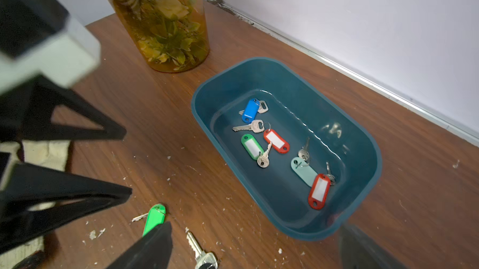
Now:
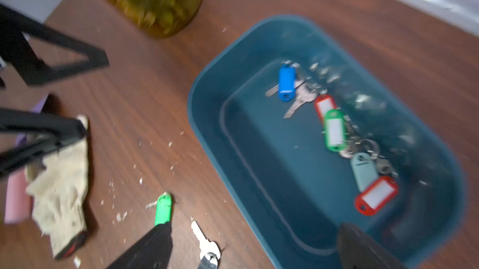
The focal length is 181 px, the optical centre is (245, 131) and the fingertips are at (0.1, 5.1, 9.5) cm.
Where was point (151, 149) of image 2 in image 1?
[146, 161]
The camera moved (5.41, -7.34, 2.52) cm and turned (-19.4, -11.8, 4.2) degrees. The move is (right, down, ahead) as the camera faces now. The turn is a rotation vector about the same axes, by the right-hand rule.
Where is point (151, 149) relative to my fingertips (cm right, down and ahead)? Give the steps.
In image 1: (146, 161)
Lens distortion: small
Without the rotation = (146, 161) rotated by (19.4, 11.8, -4.2) degrees = (191, 104)
Shift in y = 104 − 149 = -45 px
Pixels from centre = 104 − 131 = -27 px
Depth = (focal length × move down − pixels from centre × move ahead) ÷ shift = (181 × (-7.34) − (-27) × 2.52) ÷ (-45) = (-1328.54 − (-68.04)) ÷ (-45) = -1260.5 ÷ (-45) = 28.0 cm
Right of the camera ≈ -14.7 cm
Down from the camera ≈ 2.6 cm
Offset = (right, down, depth) − fingertips = (-14.7, 2.6, 28.0) − (0.1, 5.1, 9.5) = (-14.8, -2.5, 18.5) cm
Would closing now pinch that exact spot? no
